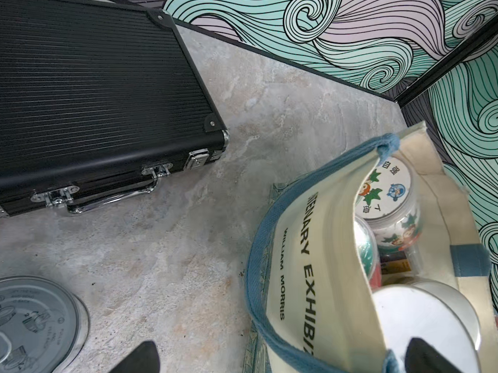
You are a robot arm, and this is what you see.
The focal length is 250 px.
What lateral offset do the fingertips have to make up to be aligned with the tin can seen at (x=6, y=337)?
Just about 180mm to the left.
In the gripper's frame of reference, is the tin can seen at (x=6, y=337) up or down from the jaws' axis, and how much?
Move the gripper 55mm down.
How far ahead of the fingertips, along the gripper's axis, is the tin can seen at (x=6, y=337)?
Around 45mm to go.
